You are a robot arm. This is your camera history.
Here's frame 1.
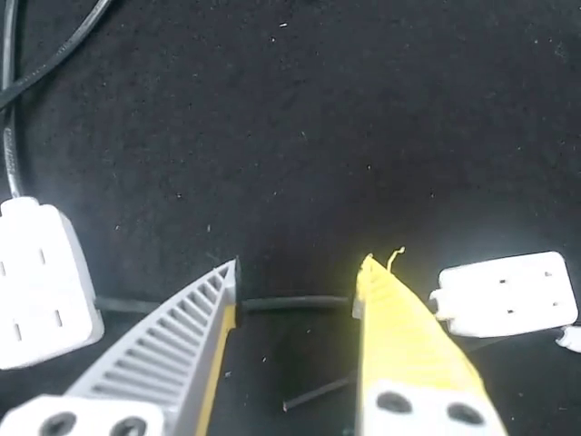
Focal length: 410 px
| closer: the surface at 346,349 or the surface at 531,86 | The surface at 346,349. |
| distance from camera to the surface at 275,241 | 180 mm. |
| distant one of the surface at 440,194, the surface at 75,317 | The surface at 440,194. |
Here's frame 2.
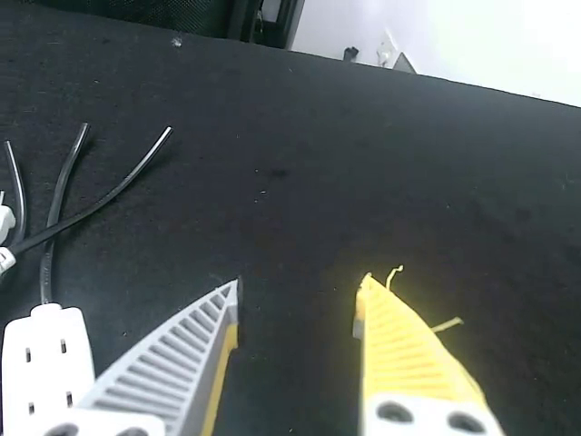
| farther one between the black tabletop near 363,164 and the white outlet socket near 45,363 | The black tabletop. |
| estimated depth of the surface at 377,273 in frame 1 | 127 mm. |
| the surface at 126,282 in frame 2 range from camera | 215 mm. |
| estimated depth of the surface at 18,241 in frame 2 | 214 mm. |
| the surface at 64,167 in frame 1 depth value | 176 mm. |
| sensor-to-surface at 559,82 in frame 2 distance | 692 mm. |
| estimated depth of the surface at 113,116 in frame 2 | 299 mm. |
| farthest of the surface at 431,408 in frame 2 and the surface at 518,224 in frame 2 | The surface at 518,224 in frame 2. |
